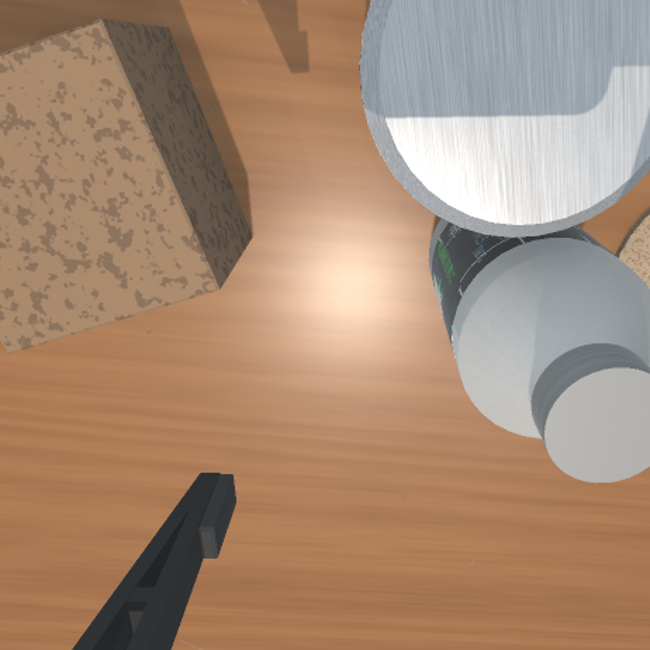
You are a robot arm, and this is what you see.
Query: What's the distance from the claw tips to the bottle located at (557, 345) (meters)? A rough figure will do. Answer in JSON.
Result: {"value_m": 0.06}
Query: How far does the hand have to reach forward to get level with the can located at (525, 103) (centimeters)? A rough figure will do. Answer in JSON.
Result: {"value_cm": 5}
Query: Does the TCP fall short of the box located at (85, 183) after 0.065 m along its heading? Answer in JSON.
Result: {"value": true}
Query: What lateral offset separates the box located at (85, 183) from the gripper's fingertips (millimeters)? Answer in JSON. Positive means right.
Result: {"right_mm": -97}
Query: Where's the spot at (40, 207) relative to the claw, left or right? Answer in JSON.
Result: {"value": "left"}
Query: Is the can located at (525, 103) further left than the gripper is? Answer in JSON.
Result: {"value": false}
